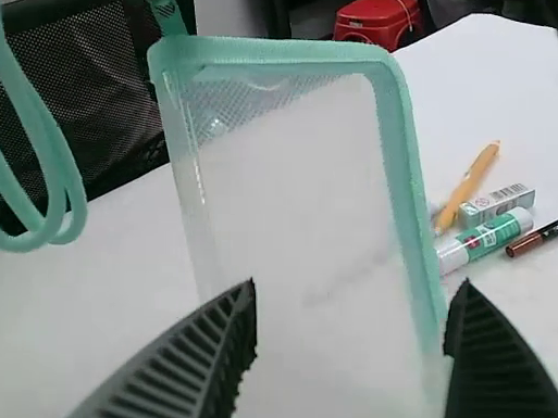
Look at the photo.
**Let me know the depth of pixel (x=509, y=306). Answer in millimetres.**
Maybe 315 millimetres.

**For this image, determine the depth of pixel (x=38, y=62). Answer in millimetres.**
Maybe 551 millimetres.

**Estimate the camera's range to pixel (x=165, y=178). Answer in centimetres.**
Pixel (x=165, y=178) sits about 51.3 centimetres away.

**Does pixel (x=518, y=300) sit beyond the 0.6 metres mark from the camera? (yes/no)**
no

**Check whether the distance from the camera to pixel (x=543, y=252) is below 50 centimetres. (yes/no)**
yes

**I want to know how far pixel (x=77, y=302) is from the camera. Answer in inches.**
Pixel (x=77, y=302) sits about 15.4 inches away.

